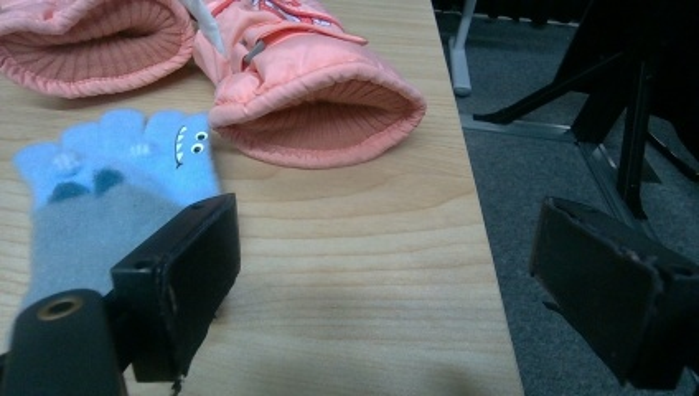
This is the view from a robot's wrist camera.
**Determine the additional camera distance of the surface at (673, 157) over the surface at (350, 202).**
It's 102.2 cm deeper.

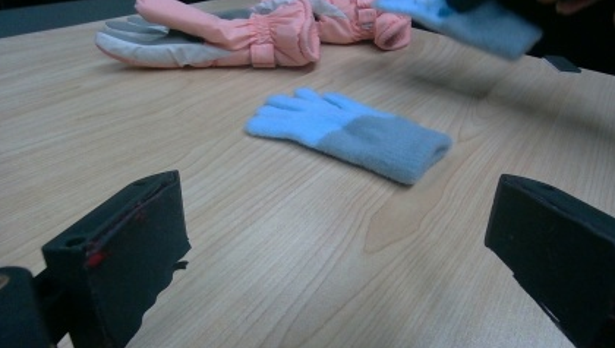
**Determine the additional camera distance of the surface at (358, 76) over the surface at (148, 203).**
It's 23.5 cm deeper.

